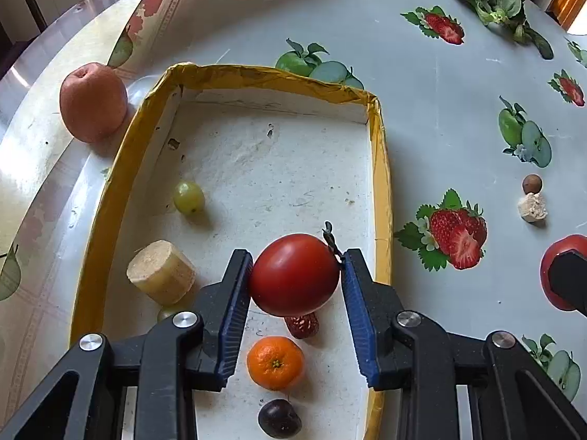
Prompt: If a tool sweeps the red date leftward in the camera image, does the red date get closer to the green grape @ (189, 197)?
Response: yes

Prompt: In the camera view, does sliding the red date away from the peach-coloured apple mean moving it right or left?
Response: right

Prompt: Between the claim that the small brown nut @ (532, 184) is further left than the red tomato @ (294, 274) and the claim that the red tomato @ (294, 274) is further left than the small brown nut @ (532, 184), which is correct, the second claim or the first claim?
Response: the second claim

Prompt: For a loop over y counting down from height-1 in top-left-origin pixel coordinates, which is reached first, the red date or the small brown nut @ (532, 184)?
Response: the red date

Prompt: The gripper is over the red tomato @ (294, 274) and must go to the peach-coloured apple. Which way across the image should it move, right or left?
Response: left

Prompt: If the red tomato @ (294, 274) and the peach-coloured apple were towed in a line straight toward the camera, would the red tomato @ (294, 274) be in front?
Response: yes

